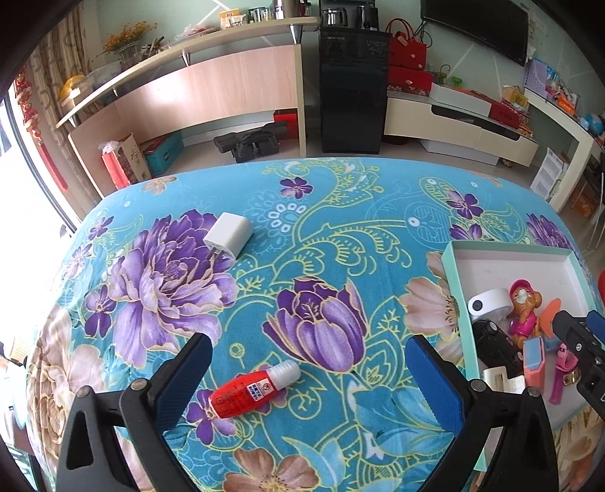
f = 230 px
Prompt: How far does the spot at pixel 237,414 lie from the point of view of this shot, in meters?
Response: around 0.146 meters

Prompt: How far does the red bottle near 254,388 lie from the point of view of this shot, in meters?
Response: around 0.151 meters

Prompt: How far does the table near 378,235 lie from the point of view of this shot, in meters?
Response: around 0.250 meters

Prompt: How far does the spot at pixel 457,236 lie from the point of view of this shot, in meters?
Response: around 0.245 meters

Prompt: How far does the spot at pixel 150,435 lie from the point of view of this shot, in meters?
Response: around 0.040 meters

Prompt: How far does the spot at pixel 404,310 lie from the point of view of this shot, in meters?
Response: around 0.201 meters

